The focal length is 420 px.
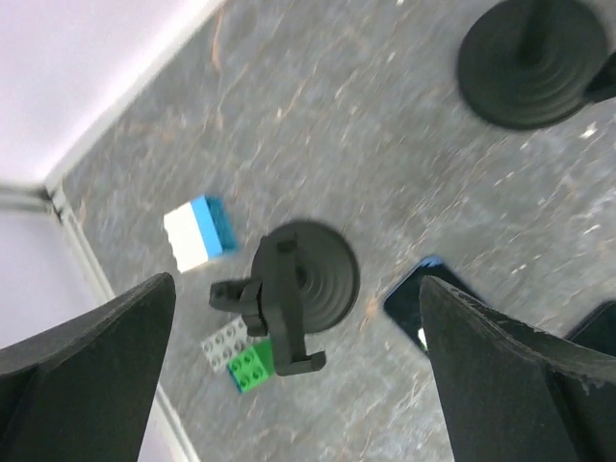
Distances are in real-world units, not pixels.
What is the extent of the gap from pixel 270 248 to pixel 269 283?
21mm

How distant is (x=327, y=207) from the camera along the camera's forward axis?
41.3 centimetres

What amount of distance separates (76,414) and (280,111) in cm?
38.8

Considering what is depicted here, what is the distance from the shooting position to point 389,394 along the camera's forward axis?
38.5 cm

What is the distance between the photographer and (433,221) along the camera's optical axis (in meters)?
0.37

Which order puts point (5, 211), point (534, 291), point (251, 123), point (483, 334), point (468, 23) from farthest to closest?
point (5, 211) → point (251, 123) → point (468, 23) → point (534, 291) → point (483, 334)

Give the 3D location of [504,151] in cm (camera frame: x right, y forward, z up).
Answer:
(16.7, 35.3, 6.7)

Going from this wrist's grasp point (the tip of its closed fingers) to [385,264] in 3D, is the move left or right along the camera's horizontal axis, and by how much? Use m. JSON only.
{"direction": "right", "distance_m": 0.076}

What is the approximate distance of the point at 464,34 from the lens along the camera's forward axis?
14.46 inches

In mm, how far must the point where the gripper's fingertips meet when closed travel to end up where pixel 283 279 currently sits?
82

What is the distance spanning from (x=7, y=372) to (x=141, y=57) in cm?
51.4

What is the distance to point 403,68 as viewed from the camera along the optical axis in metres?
0.39

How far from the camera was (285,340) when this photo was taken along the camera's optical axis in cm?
21.9

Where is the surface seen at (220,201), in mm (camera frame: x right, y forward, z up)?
(-96, 458, 32)

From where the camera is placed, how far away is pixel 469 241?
362 mm

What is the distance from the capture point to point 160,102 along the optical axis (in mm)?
496

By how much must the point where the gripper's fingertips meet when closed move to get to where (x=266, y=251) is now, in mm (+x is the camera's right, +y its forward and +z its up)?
(-21, 91, 7)

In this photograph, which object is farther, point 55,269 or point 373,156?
point 55,269

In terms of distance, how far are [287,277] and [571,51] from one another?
0.29 meters

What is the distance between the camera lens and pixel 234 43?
0.46 meters

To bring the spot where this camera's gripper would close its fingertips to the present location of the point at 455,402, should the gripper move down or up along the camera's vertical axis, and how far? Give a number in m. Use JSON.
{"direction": "down", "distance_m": 0.028}

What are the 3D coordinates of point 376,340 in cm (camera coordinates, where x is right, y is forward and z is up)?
(6.4, 39.1, -10.3)

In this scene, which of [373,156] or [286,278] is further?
[373,156]

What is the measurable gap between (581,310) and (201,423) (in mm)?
393

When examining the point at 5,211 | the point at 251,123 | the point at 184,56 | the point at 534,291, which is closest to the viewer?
the point at 534,291

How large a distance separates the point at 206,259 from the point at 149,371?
31.3 cm

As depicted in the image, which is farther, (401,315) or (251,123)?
(251,123)
